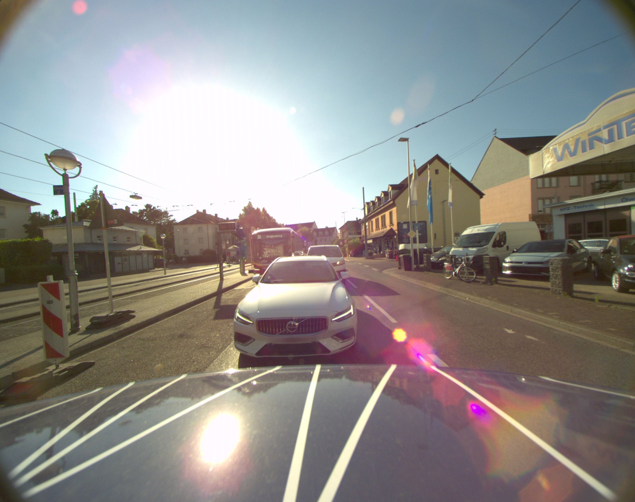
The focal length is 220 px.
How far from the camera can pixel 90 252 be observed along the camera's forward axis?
22260 millimetres

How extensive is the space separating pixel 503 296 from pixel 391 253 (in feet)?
73.1

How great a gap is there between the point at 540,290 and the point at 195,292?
12.8 metres

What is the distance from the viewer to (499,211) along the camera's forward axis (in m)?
34.3

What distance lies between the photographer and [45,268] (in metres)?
18.8

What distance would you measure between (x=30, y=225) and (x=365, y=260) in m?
45.5

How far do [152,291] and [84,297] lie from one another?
300 centimetres

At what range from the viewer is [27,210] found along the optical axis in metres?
31.3

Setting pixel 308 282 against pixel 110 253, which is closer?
pixel 308 282

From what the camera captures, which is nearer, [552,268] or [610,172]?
[552,268]

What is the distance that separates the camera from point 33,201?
31.8 meters

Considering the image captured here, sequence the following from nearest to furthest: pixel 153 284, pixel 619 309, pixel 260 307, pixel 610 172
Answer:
pixel 260 307, pixel 619 309, pixel 610 172, pixel 153 284

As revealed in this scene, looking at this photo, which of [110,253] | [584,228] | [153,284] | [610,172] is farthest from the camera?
[110,253]

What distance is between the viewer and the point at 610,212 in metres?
13.9

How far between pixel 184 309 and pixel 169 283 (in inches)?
340

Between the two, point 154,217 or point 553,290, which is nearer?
point 553,290

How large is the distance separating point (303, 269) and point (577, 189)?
43012 mm

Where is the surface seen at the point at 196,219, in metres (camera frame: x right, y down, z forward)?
(-32.93, -9.28, 60.08)

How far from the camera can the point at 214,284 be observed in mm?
12188

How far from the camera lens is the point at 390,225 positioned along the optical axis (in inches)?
1231

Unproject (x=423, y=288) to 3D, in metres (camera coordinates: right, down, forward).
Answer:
(4.39, 1.48, 9.32)

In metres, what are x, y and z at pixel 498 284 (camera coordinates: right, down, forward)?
(6.58, 1.15, 8.18)

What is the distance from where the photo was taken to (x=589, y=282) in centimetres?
783
